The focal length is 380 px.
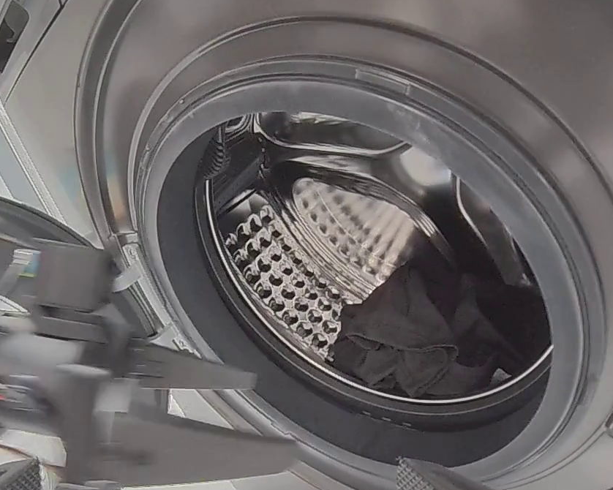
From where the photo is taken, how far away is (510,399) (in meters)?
0.266

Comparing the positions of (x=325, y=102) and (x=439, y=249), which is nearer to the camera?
(x=325, y=102)

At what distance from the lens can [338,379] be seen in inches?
15.23

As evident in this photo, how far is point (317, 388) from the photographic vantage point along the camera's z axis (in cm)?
38.3

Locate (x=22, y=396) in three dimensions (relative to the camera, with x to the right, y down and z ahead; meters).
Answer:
(-0.112, 0.062, 0.117)

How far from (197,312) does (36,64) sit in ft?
0.839

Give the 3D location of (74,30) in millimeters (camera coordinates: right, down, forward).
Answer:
(-136, -139, 191)

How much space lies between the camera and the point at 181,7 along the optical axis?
0.164 meters

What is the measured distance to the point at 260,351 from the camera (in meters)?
0.382

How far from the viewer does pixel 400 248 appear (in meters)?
0.542

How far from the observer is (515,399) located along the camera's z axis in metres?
0.260

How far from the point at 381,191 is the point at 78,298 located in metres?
0.411

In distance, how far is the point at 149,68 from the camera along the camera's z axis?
0.648 feet

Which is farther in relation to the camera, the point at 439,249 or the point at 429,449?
the point at 439,249

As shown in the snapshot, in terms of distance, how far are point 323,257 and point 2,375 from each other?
507 millimetres

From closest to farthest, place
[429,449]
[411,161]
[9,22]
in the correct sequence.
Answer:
1. [9,22]
2. [429,449]
3. [411,161]

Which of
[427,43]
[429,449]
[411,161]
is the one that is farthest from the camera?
[411,161]

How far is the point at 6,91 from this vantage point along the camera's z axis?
0.908ft

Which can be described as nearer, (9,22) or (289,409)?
(9,22)

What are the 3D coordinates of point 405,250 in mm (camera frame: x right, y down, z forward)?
(138, 7, 537)

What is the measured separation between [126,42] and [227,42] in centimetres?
7.3

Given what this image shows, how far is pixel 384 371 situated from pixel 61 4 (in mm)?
404

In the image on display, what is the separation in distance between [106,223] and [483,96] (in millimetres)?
312
